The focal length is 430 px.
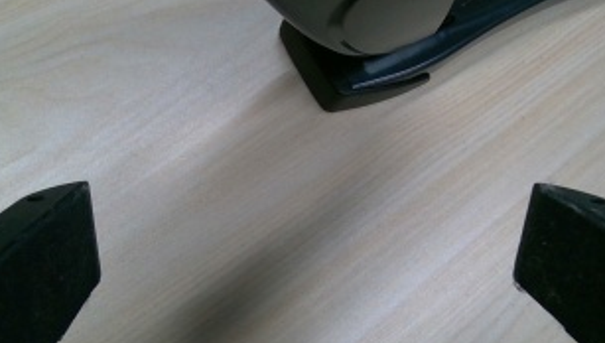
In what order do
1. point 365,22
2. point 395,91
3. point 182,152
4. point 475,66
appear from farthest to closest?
point 475,66
point 395,91
point 182,152
point 365,22

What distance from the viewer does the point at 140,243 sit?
147 millimetres

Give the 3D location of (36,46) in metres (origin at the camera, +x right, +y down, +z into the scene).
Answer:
(-0.102, -0.048, 0.161)

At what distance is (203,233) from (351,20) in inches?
3.46

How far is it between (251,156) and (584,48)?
0.177 metres

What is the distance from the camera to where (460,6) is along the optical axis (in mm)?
190

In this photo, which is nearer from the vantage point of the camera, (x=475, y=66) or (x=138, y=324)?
(x=138, y=324)

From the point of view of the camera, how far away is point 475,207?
18.0 cm

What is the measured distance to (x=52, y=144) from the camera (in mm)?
150

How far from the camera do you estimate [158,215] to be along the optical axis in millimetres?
151

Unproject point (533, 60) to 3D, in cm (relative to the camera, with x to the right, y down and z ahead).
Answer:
(10.9, -5.3, 21.2)

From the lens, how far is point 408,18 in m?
0.128

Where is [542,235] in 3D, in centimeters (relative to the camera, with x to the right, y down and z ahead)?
(4.7, 1.3, 8.7)

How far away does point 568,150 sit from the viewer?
20.0 centimetres

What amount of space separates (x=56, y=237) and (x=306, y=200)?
0.102 m

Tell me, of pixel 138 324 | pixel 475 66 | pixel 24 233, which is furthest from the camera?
pixel 475 66

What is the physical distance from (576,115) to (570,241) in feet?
0.507

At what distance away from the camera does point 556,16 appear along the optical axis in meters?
0.225

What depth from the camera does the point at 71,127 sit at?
0.506 feet

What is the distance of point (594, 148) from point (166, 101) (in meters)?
0.191

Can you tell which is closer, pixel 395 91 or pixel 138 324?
pixel 138 324

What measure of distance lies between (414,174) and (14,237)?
147 millimetres
